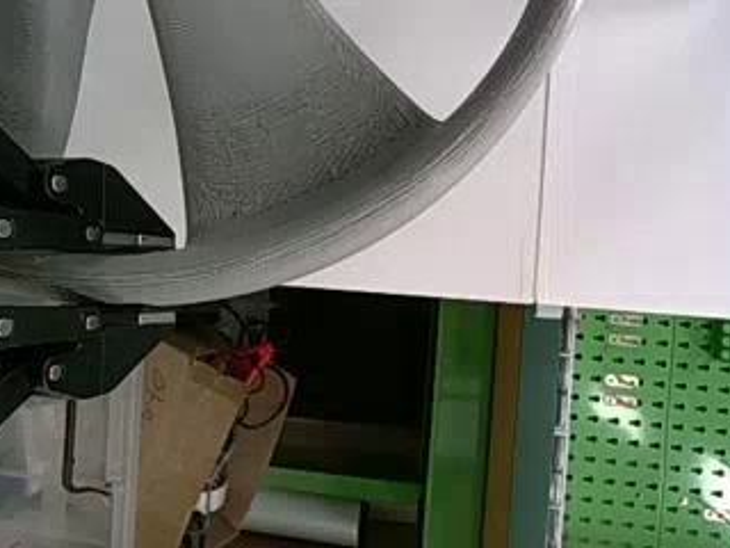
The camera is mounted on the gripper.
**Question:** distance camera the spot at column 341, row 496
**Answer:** The camera is 41.6 inches from the spot at column 341, row 496.

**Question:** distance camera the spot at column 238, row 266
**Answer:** The camera is 4.9 inches from the spot at column 238, row 266.

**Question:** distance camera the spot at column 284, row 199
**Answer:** The camera is 5.8 inches from the spot at column 284, row 199.

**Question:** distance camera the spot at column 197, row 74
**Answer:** The camera is 5.8 inches from the spot at column 197, row 74.

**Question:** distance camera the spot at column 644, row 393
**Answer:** The camera is 46.0 inches from the spot at column 644, row 393.

